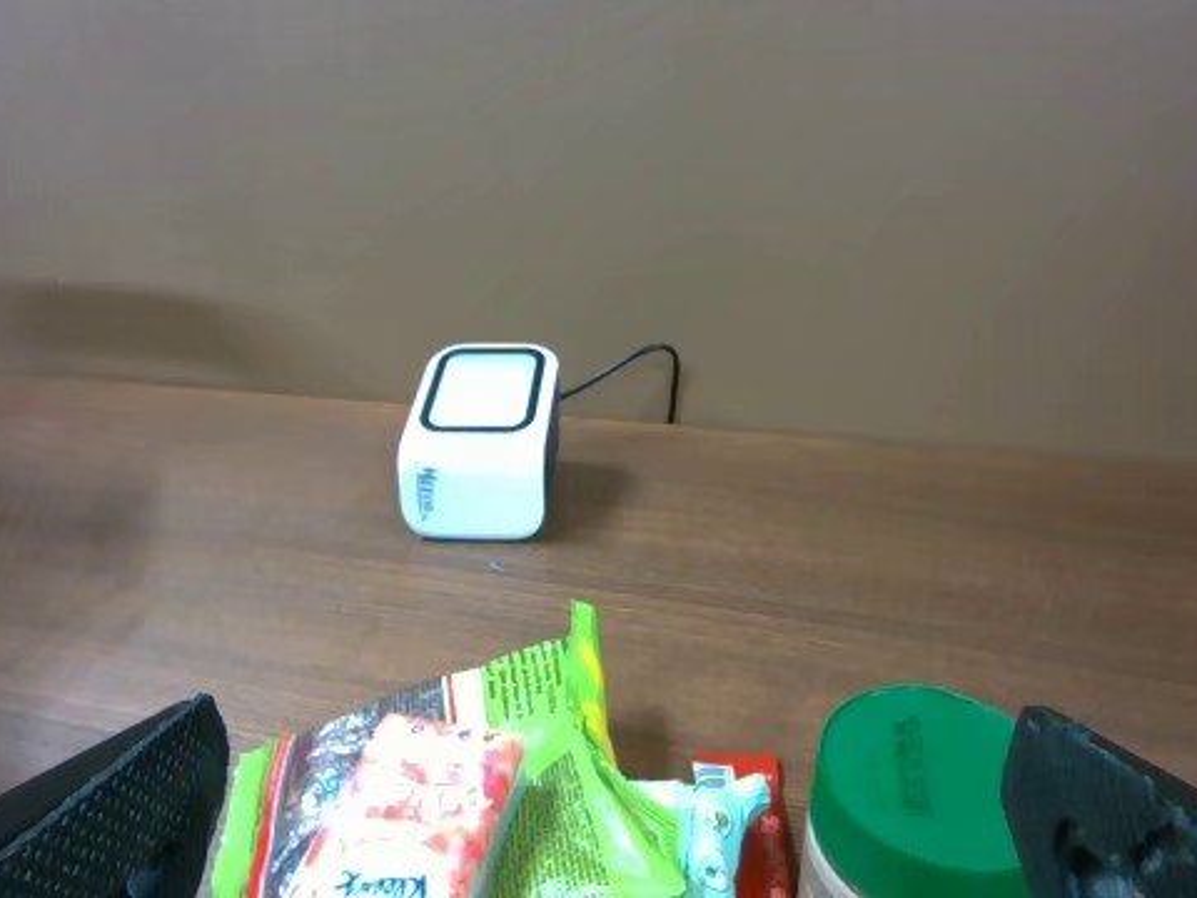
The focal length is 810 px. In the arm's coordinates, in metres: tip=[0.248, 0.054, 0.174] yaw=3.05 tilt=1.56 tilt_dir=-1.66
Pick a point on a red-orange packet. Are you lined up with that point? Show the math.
Red-orange packet: pixel (769, 846)
Where the gripper would land if it went straight down: below the image
Offset right in the image ≈ 0.048 m
Offset up in the image ≈ 0.120 m
Image right, in the arm's axes = (cos(yaw), sin(yaw)) = (cos(3.05), sin(3.05)) = (-0.996, 0.091)
Image up, in the arm's axes = (-sin(yaw), cos(yaw)) = (-0.091, -0.996)
Move = offset right × image right + offset up × image up = 0.048 × (-0.996, 0.091) + 0.120 × (-0.091, -0.996) = (-0.059, -0.115) m
Goal = tip + move = (0.248, 0.054) + (-0.059, -0.115) = (0.189, -0.061) m
Distance to move = √((-0.059)² + (-0.115)²) = 0.129 m
Lined up (within 0.02 m)? 0.129 ≥ 0.02, so no
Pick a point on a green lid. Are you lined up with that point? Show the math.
Green lid: pixel (908, 819)
Where the gripper would land if it went straight down: below the image
Offset right in the image ≈ 0.074 m
Offset up in the image ≈ 0.078 m
Image right, in the arm's axes = (cos(yaw), sin(yaw)) = (cos(3.05), sin(3.05)) = (-0.996, 0.091)
Image up, in the arm's axes = (-sin(yaw), cos(yaw)) = (-0.091, -0.996)
Move = offset right × image right + offset up × image up = 0.074 × (-0.996, 0.091) + 0.078 × (-0.091, -0.996) = (-0.081, -0.071) m
Goal = tip + move = (0.248, 0.054) + (-0.081, -0.071) = (0.167, -0.017) m
Distance to move = √((-0.081)² + (-0.071)²) = 0.108 m
Lined up (within 0.02 m)? 0.108 ≥ 0.02, so no
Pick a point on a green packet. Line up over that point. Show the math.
Green packet: pixel (592, 836)
Where the gripper would land if it went straight down: below the image
Offset right in the image ≈ -0.010 m
Offset up in the image ≈ 0.101 m
Image right, in the arm's axes = (cos(yaw), sin(yaw)) = (cos(3.05), sin(3.05)) = (-0.996, 0.091)
Image up, in the arm's axes = (-sin(yaw), cos(yaw)) = (-0.091, -0.996)
Move = offset right × image right + offset up × image up = -0.010 × (-0.996, 0.091) + 0.101 × (-0.091, -0.996) = (0.001, -0.102) m
Goal = tip + move = (0.248, 0.054) + (0.001, -0.102) = (0.249, -0.048) m
Distance to move = √(0.001² + (-0.102)²) = 0.102 m
Lined up before the move (within 0.02 m)? 0.102 ≥ 0.02, so no
